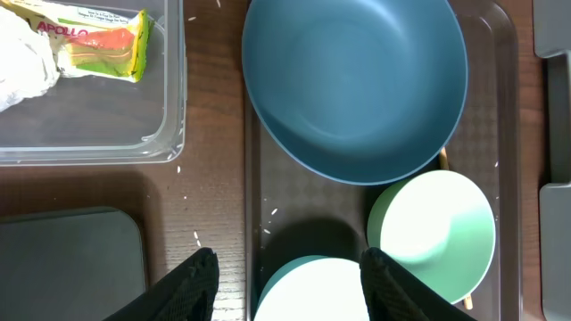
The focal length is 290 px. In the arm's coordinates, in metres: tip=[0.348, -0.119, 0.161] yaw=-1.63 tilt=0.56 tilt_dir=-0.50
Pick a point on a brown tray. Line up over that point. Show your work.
Brown tray: at (316, 224)
Spot straight below the gripper: (236, 206)
Gap right in the image ≈ 0.074 m
Gap up in the image ≈ -0.018 m
Image right, in the arm's axes = (cos(yaw), sin(yaw)) = (cos(-1.63), sin(-1.63)) = (-0.059, -0.998)
Image up, in the arm's axes = (-sin(yaw), cos(yaw)) = (0.998, -0.059)
Move = gap right × image right + gap up × image up = 0.074 × (-0.059, -0.998) + (-0.018) × (0.998, -0.059) = (-0.022, -0.073) m
Goal = tip + move = (0.348, -0.119) + (-0.022, -0.073) = (0.326, -0.192) m
Distance to move = √((-0.022)² + (-0.073)²) = 0.076 m
Lined up before the move (within 0.02 m)? 0.076 ≥ 0.02, so no
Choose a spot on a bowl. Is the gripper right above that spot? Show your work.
Bowl: at (431, 226)
Spot straight below the gripper: (236, 206)
Gap right in the image ≈ 0.200 m
Gap up in the image ≈ -0.024 m
Image right, in the arm's axes = (cos(yaw), sin(yaw)) = (cos(-1.63), sin(-1.63)) = (-0.059, -0.998)
Image up, in the arm's axes = (-sin(yaw), cos(yaw)) = (0.998, -0.059)
Move = gap right × image right + gap up × image up = 0.200 × (-0.059, -0.998) + (-0.024) × (0.998, -0.059) = (-0.036, -0.198) m
Goal = tip + move = (0.348, -0.119) + (-0.036, -0.198) = (0.312, -0.317) m
Distance to move = √((-0.036)² + (-0.198)²) = 0.201 m
Lined up (within 0.02 m)? 0.201 ≥ 0.02, so no
